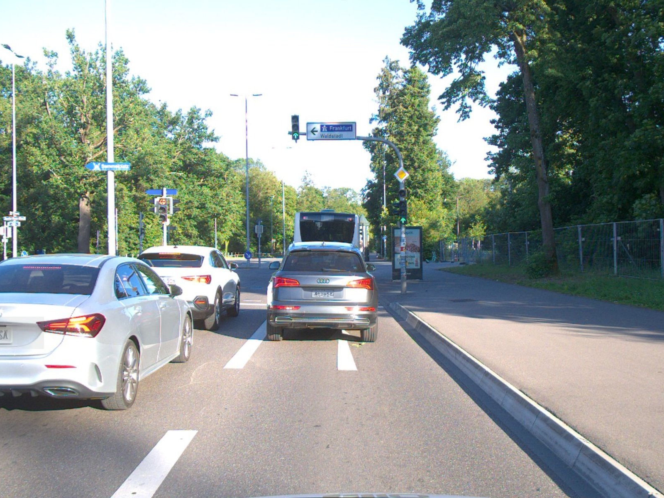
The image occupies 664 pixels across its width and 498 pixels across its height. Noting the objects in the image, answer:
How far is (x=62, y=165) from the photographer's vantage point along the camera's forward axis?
55.9 m

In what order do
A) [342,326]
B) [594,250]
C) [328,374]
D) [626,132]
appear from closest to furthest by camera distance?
[328,374] → [342,326] → [626,132] → [594,250]

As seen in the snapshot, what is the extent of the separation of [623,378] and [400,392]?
2.33 metres

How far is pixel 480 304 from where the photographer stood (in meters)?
16.3

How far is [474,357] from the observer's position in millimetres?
8673

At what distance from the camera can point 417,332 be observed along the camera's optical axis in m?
12.8

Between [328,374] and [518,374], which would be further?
[328,374]

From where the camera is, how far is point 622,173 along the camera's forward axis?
25.1 meters

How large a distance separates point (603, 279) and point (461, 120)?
1110 cm

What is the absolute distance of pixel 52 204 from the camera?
6558 cm

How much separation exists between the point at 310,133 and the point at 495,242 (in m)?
20.7

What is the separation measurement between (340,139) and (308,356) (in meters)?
14.6

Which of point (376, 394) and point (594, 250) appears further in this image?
point (594, 250)

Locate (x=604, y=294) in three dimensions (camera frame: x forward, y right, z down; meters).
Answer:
(17.16, 7.00, 1.12)

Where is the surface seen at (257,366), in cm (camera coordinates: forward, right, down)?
(886, -97, 148)

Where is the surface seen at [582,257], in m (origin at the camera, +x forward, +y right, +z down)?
(29.10, 10.94, 0.37)

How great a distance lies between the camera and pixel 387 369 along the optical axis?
342 inches

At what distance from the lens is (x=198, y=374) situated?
8250mm

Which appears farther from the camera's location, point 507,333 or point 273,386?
point 507,333

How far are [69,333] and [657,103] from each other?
81.1ft

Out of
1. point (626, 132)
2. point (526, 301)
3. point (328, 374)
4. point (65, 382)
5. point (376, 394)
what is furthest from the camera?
point (626, 132)

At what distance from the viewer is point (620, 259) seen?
26.6 m

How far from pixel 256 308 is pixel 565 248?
700 inches
